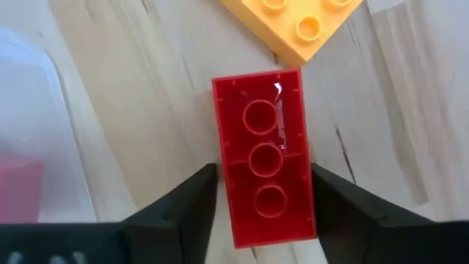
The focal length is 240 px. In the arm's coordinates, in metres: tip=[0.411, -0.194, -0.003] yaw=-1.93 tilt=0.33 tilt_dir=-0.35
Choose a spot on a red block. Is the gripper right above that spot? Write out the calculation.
Red block: at (265, 155)
Where the gripper would land: (260, 174)
Gap right in the picture ~ 0.000 m
Gap up in the picture ~ 0.011 m
Picture right, in the arm's axes = (cos(yaw), sin(yaw)) = (cos(-1.93), sin(-1.93)) = (-0.352, -0.936)
Picture up, in the arm's axes = (-sin(yaw), cos(yaw)) = (0.936, -0.352)
Move = gap right * picture right + gap up * picture up = 0.000 * (-0.352, -0.936) + 0.011 * (0.936, -0.352) = (0.010, -0.004) m
Goal = tip + move = (0.411, -0.194) + (0.010, -0.004) = (0.421, -0.198) m
Distance to move = sqrt(0.010**2 + (-0.004)**2) = 0.011 m
Lined up (within 0.02 m)? 0.011 < 0.02, so yes
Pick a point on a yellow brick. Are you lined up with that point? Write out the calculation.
Yellow brick: at (300, 21)
Where the gripper would land: (260, 174)
Gap right in the picture ~ 0.013 m
Gap up in the picture ~ 0.060 m
Picture right, in the arm's axes = (cos(yaw), sin(yaw)) = (cos(-1.93), sin(-1.93)) = (-0.352, -0.936)
Picture up, in the arm's axes = (-sin(yaw), cos(yaw)) = (0.936, -0.352)
Move = gap right * picture right + gap up * picture up = 0.013 * (-0.352, -0.936) + 0.060 * (0.936, -0.352) = (0.052, -0.033) m
Goal = tip + move = (0.411, -0.194) + (0.052, -0.033) = (0.463, -0.227) m
Distance to move = sqrt(0.052**2 + (-0.033)**2) = 0.062 m
Lined up (within 0.02 m)? 0.062 >= 0.02, so no
